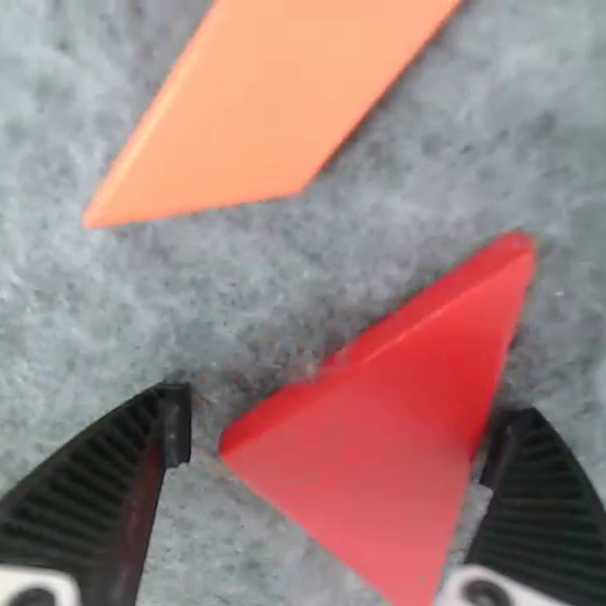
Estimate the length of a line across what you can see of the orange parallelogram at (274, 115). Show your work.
Real span ≈ 2.5 cm
Opposite edges: (189, 43), (326, 158)
Span in pixels = √((326 - 189)² + (158 - 43)²) = 179 px
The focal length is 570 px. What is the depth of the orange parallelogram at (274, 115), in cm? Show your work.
Distance from the camera = focal length × real span / span in pixels = 570 × 2.5 / 179 = 8.0 cm
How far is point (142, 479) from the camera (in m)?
0.10
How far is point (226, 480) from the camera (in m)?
0.13
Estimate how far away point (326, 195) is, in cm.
9.6
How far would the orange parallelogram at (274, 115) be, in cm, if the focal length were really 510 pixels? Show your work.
Distance from the camera = focal length × real span / span in pixels = 510 × 2.5 / 179 = 7.1 cm
